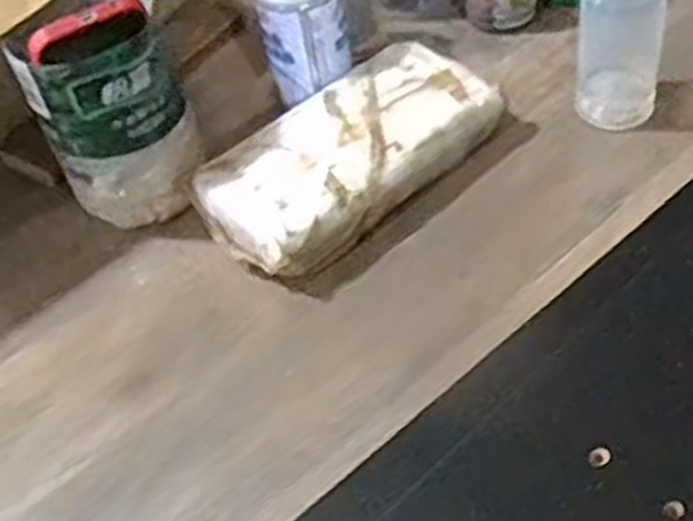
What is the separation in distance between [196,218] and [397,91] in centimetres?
18.5

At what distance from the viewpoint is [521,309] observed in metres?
0.644

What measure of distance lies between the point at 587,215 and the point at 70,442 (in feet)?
1.310

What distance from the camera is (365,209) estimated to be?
707mm

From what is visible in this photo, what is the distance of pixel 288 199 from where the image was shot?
0.684 metres

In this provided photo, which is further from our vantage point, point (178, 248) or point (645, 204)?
point (178, 248)

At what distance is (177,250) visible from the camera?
0.748 m

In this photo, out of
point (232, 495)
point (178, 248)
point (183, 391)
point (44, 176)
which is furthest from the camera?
point (44, 176)

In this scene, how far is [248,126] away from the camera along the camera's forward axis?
83.7 centimetres

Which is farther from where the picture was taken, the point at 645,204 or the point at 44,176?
the point at 44,176

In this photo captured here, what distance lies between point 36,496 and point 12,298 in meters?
0.202

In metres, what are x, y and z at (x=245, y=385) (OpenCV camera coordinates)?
(-0.066, 0.084, 0.647)

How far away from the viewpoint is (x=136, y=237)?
783 mm

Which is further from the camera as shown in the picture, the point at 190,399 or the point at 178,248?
the point at 178,248

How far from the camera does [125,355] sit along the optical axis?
2.242ft

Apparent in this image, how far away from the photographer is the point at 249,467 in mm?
607

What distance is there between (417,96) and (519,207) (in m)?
0.118

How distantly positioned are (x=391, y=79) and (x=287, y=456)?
1.026 ft

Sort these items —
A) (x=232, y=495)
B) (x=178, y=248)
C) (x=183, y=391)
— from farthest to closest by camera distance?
(x=178, y=248)
(x=183, y=391)
(x=232, y=495)

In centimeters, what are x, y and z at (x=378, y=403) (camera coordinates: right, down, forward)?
(2.1, 9.4, 62.4)

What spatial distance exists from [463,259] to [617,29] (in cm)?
21.2

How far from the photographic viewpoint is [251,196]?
696mm

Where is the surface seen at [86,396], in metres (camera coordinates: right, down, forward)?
(-0.174, 0.093, 0.664)
